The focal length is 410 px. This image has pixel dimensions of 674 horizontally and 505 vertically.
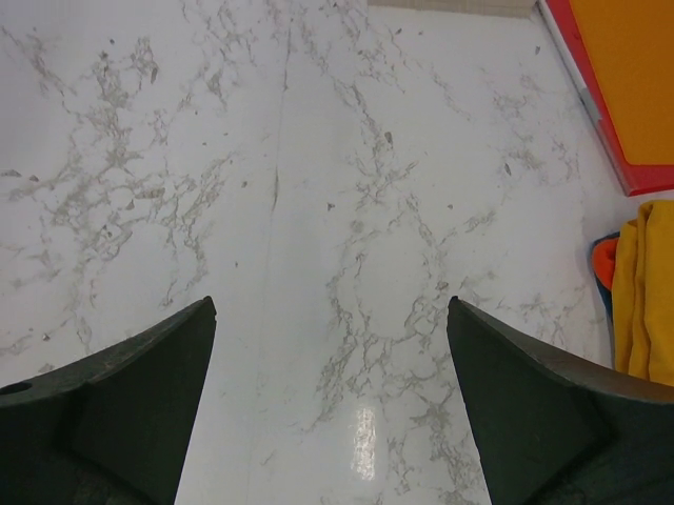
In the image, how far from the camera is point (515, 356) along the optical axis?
95 mm

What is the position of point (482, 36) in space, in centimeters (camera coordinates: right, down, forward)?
(17.5, -25.7, 48.2)

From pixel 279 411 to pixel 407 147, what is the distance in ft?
0.918

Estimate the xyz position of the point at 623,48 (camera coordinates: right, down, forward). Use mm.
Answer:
(336, -238, 473)

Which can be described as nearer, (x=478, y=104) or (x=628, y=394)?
(x=628, y=394)

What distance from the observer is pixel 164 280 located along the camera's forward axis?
355 millimetres

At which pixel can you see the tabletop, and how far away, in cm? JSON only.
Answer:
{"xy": [316, 158], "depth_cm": 40.8}

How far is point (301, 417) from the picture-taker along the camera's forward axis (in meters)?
0.332

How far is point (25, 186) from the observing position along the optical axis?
0.370 metres

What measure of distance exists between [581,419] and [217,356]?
310 mm

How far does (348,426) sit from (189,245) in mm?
207

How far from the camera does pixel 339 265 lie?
1.231 ft

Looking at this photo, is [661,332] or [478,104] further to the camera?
[478,104]

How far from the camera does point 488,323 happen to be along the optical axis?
11.7 centimetres

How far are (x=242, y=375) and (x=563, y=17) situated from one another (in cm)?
53.4

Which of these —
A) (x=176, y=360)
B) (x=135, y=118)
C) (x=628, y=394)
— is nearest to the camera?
(x=628, y=394)

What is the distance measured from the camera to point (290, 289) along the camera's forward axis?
1.194ft

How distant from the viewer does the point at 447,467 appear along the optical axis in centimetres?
33.1
